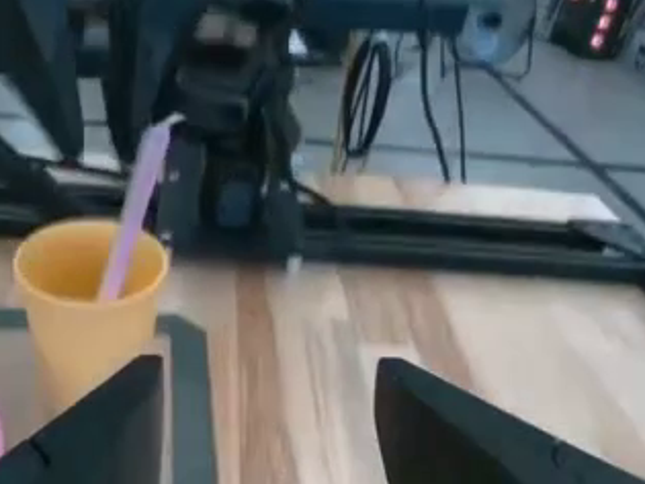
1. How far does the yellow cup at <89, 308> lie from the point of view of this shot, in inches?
Estimated at 11.9 inches.
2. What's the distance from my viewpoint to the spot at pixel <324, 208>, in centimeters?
Its depth is about 61.1 centimeters.
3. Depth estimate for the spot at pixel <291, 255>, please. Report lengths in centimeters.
Roughly 53.8 centimeters from the viewpoint.
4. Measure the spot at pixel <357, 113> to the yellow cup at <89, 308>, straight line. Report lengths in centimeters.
Looks like 118.1 centimeters.
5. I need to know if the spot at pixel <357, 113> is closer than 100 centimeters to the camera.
No
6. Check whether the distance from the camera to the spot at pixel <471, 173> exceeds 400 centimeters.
No
